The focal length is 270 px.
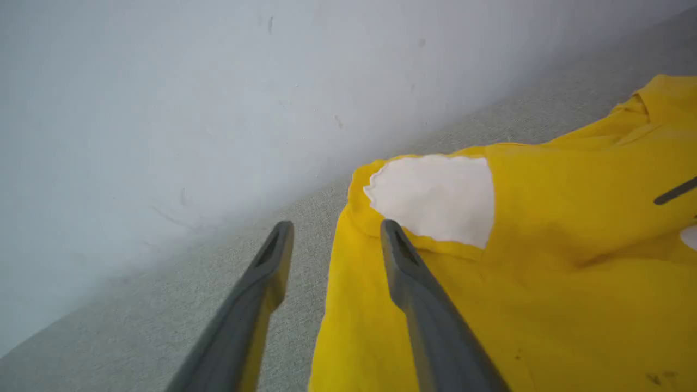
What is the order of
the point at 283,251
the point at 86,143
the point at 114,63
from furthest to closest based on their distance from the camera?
the point at 86,143
the point at 114,63
the point at 283,251

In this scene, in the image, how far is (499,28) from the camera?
1.039 feet

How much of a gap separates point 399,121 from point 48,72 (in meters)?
0.367

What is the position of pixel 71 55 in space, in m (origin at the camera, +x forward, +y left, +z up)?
(0.229, 0.247, 0.119)

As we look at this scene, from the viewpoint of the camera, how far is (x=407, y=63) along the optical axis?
31.7 centimetres

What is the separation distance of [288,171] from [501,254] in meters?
0.288

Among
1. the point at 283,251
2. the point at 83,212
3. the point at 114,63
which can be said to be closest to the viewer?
the point at 283,251

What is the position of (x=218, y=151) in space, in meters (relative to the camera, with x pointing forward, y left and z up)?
(0.326, 0.154, 0.045)

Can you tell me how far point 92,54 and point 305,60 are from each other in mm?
193

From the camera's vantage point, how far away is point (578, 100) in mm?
259

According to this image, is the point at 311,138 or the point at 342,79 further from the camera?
the point at 311,138

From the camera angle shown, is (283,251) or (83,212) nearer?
(283,251)

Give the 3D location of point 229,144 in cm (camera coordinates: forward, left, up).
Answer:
(32.4, 14.0, 5.4)

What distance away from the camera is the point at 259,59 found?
10.75 inches

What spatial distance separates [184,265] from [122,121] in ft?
0.538

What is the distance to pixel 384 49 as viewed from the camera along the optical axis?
0.299 m

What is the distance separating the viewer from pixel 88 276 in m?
0.396

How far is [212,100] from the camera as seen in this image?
0.943 ft

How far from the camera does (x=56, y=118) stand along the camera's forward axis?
256mm

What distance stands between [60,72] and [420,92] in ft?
1.223

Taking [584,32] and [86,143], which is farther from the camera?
[584,32]

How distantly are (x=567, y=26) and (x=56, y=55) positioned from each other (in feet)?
1.835

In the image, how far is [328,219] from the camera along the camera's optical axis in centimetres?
23.9
